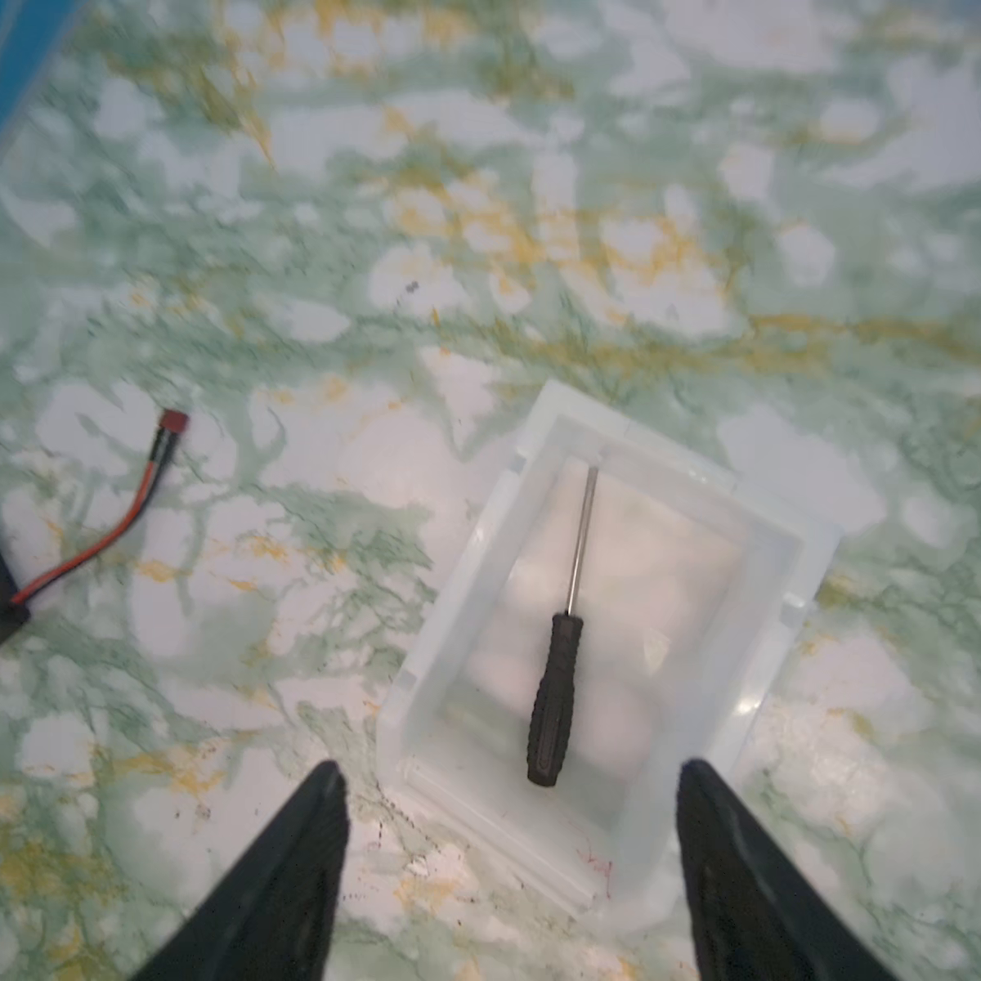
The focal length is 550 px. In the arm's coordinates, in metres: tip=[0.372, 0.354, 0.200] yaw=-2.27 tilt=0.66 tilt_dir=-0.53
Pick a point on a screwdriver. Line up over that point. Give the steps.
Screwdriver: pixel (557, 689)
Spot straight below the gripper: (539, 656)
Gap right in the picture ≈ 0.008 m
Gap up in the picture ≈ -0.011 m
Picture right, in the arm's axes = (cos(yaw), sin(yaw)) = (cos(-2.27), sin(-2.27)) = (-0.644, -0.765)
Picture up, in the arm's axes = (-sin(yaw), cos(yaw)) = (0.765, -0.644)
Move = gap right · picture right + gap up · picture up = 0.008 · (-0.644, -0.765) + (-0.011) · (0.765, -0.644) = (-0.014, 0.001) m
New position = tip + move = (0.372, 0.354) + (-0.014, 0.001) = (0.358, 0.355) m
Length of the move = √((-0.014)² + 0.001²) = 0.014 m
Lined up to begin with (within 0.02 m)? 0.014 < 0.02, so yes
